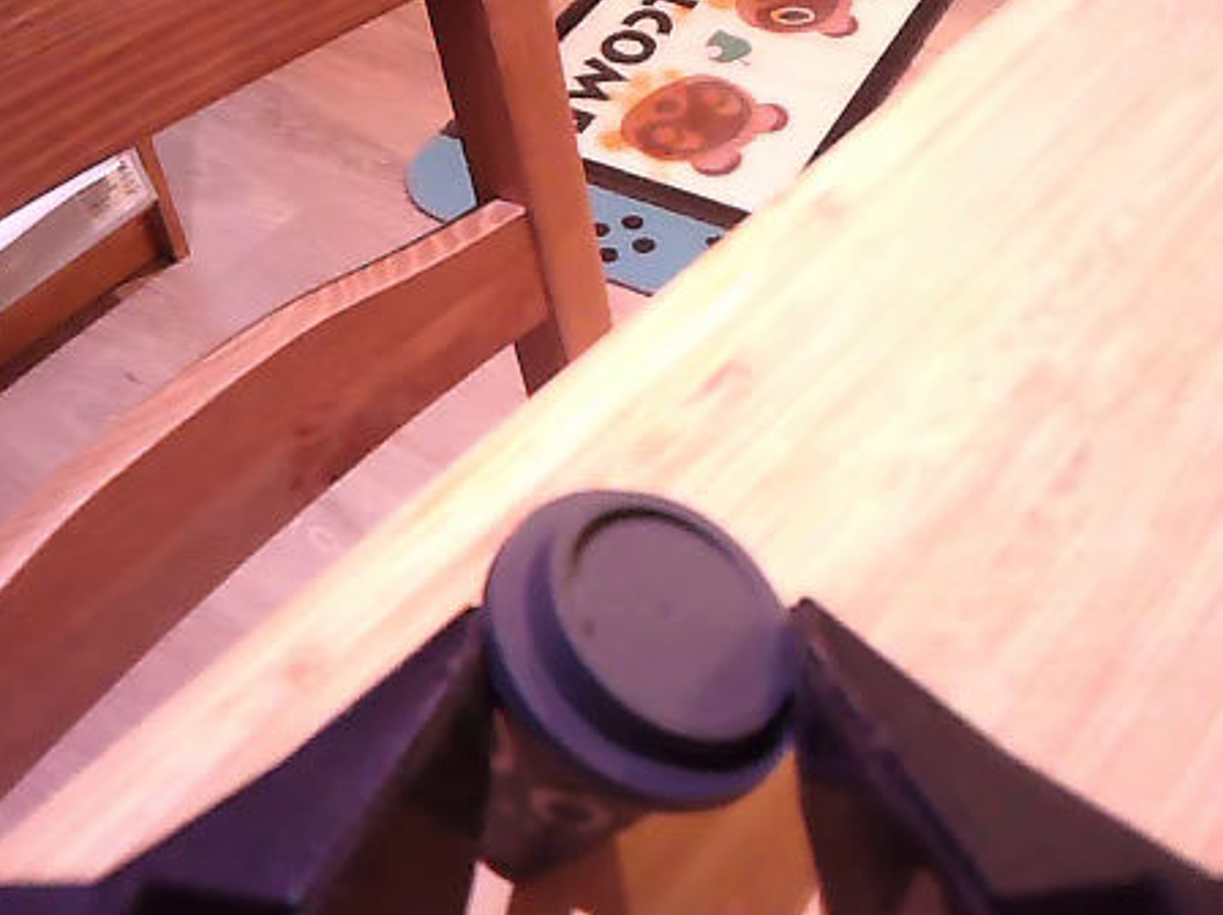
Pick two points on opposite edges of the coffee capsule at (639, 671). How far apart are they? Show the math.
Actual size ~ 3.3 cm
Edges: (638, 816), (641, 495)
Size in pixels = sqrt((641 - 638)**2 + (816 - 495)**2) = 321 px
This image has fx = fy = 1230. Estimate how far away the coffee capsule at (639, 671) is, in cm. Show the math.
Depth = focal length * actual size / size in pixels = 1230 * 3.3 / 321 = 12.6 cm
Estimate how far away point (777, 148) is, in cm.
140.5
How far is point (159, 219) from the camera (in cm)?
126.2
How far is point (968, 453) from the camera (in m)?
0.20
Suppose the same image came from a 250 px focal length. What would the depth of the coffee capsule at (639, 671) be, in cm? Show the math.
Depth = focal length * actual size / size in pixels = 250 * 3.3 / 321 = 2.6 cm
